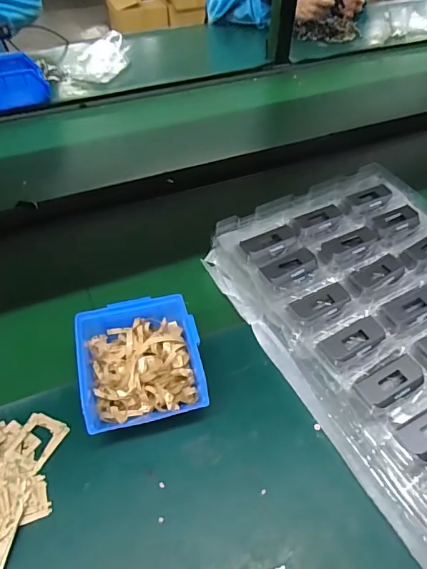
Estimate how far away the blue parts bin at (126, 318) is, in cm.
48.7
